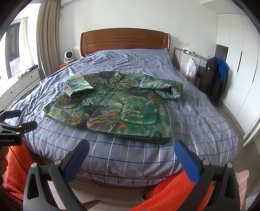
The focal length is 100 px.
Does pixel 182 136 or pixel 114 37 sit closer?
pixel 182 136

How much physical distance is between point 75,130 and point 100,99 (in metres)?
0.175

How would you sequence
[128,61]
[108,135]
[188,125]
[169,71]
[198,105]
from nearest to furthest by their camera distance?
1. [108,135]
2. [188,125]
3. [198,105]
4. [169,71]
5. [128,61]

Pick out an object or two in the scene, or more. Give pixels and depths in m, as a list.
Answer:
- dark jacket (213, 79): 1.325 m
- blue checked duvet (194, 116): 0.395 m
- wooden headboard (125, 40): 1.659 m
- small fan (68, 57): 1.622 m

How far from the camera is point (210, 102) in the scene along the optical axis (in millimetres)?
488

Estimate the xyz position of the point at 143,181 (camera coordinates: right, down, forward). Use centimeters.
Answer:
(4.5, 25.7, 30.3)

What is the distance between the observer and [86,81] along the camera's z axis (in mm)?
527

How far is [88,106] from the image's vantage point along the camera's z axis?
37.9 centimetres

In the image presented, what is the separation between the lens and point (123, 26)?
1.563m

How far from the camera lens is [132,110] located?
360 mm

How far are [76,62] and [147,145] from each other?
143.3 cm

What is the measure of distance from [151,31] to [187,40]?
935mm

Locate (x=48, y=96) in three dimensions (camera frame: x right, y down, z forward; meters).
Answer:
(-0.514, -0.091, 0.465)

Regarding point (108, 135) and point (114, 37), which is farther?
point (114, 37)

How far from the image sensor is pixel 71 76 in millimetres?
748

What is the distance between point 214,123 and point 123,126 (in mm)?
409

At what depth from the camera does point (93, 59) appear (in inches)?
52.32

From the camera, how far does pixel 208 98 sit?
0.527 metres
